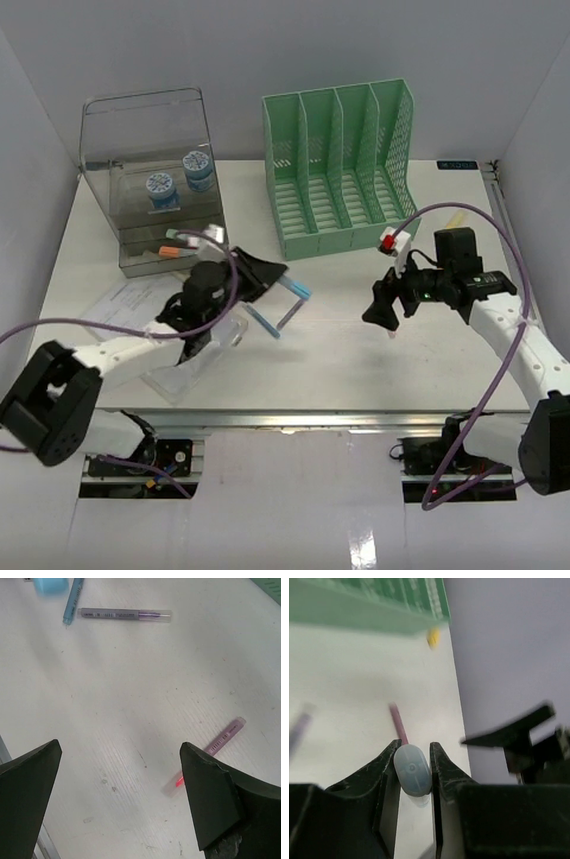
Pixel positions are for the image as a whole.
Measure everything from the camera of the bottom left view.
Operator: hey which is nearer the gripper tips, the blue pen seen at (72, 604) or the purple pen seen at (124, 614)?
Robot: The purple pen
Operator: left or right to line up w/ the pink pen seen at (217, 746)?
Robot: Right
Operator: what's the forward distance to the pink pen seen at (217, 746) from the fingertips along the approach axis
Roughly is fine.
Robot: 0.06 meters
